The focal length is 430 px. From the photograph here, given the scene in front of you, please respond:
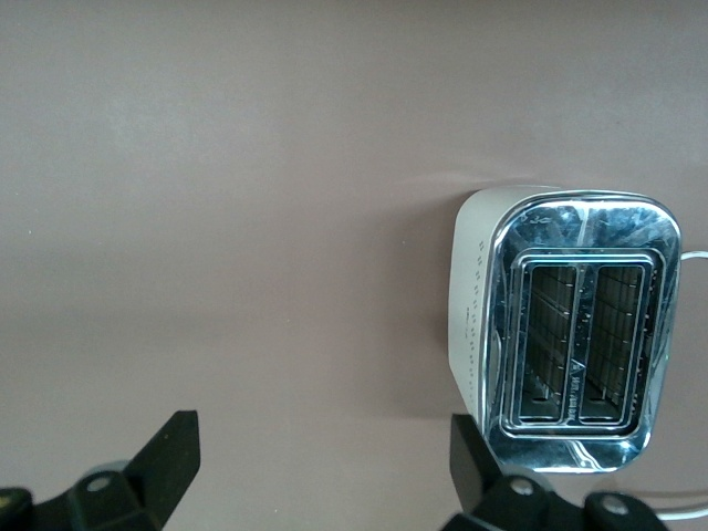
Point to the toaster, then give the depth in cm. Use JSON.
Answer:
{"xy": [565, 321], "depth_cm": 35.6}

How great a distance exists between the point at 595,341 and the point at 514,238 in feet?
0.477

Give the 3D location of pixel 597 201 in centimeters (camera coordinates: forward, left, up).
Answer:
(32.6, -18.5, 5.1)

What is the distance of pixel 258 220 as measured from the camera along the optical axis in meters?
0.516

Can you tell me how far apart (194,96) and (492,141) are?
346 millimetres

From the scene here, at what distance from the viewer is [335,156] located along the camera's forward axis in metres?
0.497

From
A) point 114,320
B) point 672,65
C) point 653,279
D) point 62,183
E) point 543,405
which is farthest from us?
point 114,320

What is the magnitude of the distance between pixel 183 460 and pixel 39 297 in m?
0.541

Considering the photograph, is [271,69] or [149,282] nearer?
[271,69]

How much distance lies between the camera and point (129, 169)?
0.507 meters

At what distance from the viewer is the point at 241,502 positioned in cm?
60.2

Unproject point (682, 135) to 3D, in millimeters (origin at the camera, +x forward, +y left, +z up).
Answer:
(482, -369, 150)

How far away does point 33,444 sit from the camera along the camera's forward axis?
0.591m

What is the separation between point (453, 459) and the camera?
0.140m

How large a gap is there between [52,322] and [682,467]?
856mm

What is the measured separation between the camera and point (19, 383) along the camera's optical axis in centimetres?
57.2

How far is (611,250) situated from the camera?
1.085 ft

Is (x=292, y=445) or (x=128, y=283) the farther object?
(x=292, y=445)
